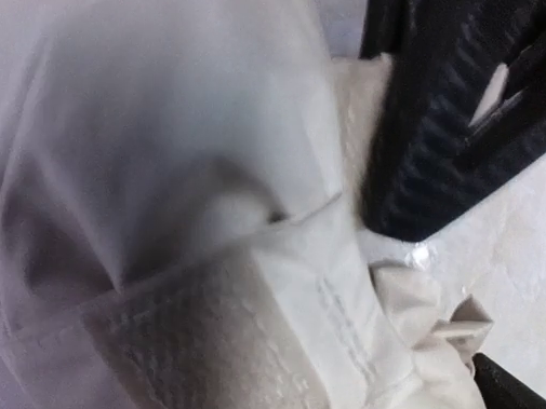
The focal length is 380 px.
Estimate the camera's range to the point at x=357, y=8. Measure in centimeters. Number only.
11.0
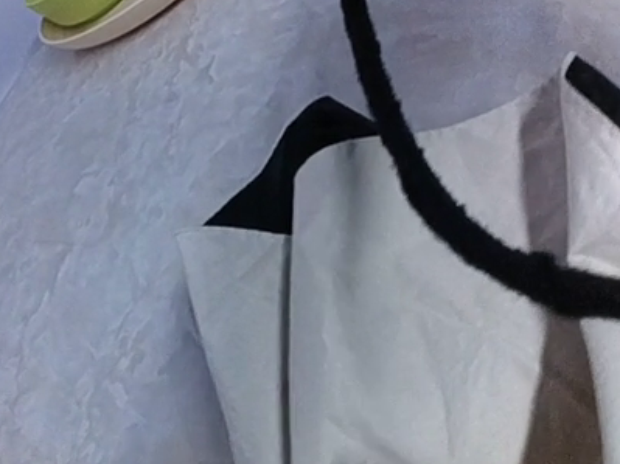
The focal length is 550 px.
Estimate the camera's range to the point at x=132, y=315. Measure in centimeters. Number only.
23.5
